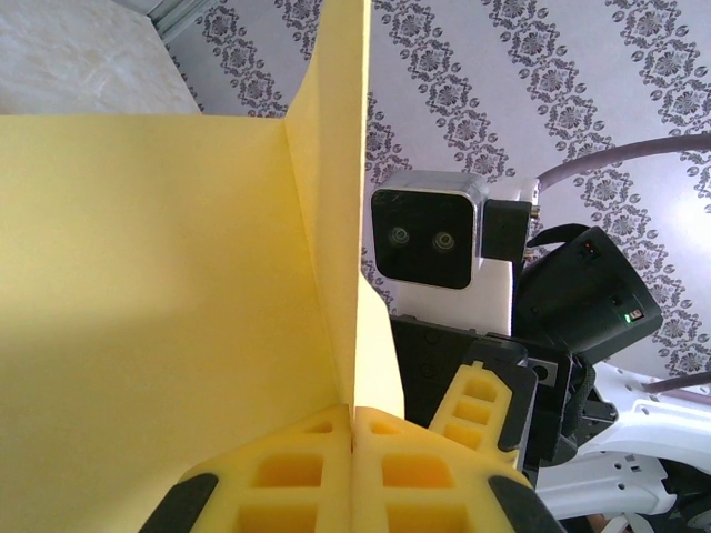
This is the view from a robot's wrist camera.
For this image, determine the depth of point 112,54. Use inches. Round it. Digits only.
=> 21
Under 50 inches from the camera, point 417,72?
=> Yes
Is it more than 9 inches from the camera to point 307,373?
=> No
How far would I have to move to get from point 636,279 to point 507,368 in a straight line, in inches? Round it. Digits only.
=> 4
